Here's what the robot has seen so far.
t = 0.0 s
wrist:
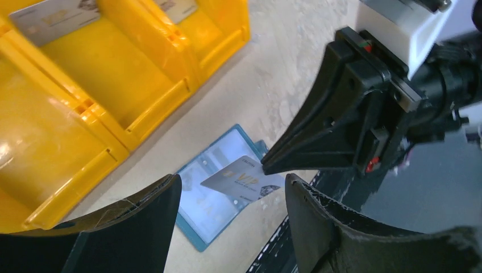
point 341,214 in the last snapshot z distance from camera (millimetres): 85
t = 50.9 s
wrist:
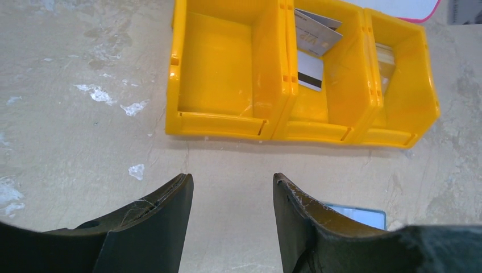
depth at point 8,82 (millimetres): 235
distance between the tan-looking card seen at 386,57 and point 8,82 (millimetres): 481
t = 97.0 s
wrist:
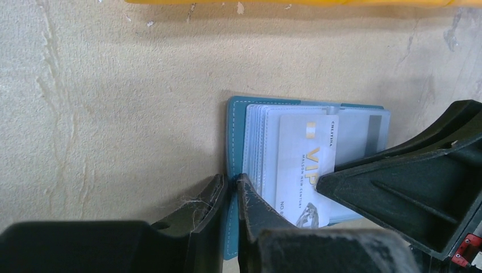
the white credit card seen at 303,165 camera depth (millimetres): 171
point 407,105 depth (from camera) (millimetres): 248
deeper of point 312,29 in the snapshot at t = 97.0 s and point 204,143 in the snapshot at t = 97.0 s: point 312,29 in the snapshot at t = 97.0 s
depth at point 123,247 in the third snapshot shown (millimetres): 30
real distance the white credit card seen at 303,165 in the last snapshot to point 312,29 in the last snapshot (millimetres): 96
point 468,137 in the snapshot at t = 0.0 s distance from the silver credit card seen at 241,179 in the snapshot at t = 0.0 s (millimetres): 727
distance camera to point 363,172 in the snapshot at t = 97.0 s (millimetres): 165
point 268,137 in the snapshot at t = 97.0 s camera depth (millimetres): 153
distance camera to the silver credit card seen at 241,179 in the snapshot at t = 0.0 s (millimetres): 228
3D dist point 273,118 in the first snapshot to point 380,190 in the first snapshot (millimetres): 262
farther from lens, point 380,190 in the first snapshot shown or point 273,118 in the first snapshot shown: point 380,190 in the first snapshot shown
